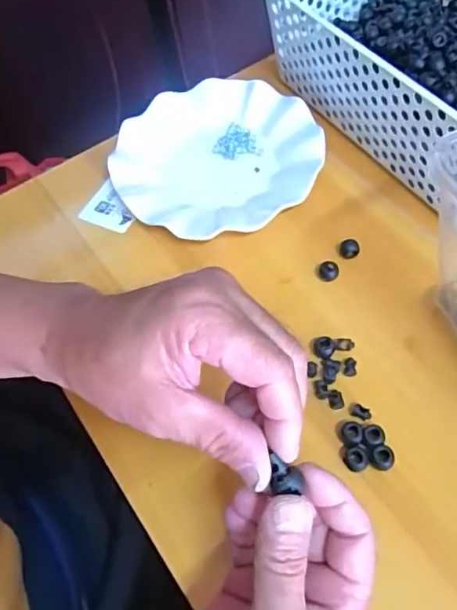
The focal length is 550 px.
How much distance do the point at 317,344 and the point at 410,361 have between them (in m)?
0.067

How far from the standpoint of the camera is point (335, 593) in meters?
0.262

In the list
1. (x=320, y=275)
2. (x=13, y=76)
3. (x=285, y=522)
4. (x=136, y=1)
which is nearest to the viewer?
(x=285, y=522)

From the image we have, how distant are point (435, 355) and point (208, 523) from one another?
190 millimetres

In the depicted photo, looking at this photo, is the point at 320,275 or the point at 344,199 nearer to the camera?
the point at 320,275

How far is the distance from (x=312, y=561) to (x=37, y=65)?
904 mm

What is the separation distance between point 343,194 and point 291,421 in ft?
0.934

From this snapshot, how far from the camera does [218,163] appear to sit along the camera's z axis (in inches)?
19.91

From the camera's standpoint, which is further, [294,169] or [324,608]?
[294,169]

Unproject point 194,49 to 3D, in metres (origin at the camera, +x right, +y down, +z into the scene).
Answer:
(-0.053, -0.432, 0.927)

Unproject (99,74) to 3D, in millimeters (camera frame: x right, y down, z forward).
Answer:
(-214, -391, 950)

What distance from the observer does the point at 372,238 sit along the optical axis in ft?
1.444

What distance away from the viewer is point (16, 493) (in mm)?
428

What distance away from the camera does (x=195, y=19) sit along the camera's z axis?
90.1 cm

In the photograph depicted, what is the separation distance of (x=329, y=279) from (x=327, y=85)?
0.590ft

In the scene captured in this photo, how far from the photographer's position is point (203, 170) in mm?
504

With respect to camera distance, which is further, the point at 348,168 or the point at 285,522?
the point at 348,168

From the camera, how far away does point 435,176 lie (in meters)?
0.414

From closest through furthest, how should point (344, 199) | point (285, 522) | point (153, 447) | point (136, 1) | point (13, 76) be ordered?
point (285, 522)
point (153, 447)
point (344, 199)
point (136, 1)
point (13, 76)

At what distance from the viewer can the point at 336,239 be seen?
0.448 meters

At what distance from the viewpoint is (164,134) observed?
0.516 m

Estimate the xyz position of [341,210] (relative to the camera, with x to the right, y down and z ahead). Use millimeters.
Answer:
(98, -82, 463)

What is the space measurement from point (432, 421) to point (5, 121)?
0.927 metres
